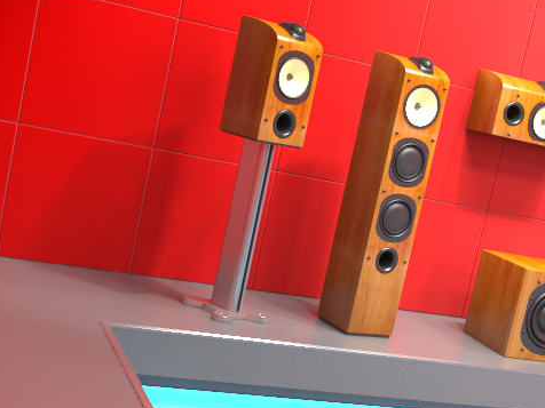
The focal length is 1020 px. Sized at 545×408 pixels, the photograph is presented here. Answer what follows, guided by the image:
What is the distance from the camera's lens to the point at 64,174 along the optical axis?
3.88m

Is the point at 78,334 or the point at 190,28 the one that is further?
the point at 190,28

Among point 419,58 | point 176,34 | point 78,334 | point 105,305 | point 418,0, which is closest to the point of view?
point 78,334

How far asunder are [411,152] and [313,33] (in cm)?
72

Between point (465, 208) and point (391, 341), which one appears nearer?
point (391, 341)

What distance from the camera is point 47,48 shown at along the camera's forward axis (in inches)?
149

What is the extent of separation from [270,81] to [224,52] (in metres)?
0.59

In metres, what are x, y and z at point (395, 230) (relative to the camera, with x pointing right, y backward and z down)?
(0.45, -3.71, 0.10)

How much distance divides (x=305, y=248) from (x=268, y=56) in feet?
3.38

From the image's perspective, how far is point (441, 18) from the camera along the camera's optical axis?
4.22 meters

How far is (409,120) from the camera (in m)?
3.64

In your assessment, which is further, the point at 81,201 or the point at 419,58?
the point at 81,201

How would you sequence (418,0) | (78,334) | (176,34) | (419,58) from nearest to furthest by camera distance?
1. (78,334)
2. (419,58)
3. (176,34)
4. (418,0)

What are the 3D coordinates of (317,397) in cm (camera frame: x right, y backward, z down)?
(17, -369, 71)

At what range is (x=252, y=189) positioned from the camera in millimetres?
3575

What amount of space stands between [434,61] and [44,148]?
1617 mm

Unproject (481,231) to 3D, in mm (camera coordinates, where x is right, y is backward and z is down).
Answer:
(928, -4450, 121)

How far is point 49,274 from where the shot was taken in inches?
147

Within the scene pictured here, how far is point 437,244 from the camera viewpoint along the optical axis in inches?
173

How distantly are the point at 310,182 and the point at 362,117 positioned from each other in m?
0.47

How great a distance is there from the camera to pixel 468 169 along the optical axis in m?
4.38

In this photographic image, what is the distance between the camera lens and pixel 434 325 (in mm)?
4220

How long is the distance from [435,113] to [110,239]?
1332mm
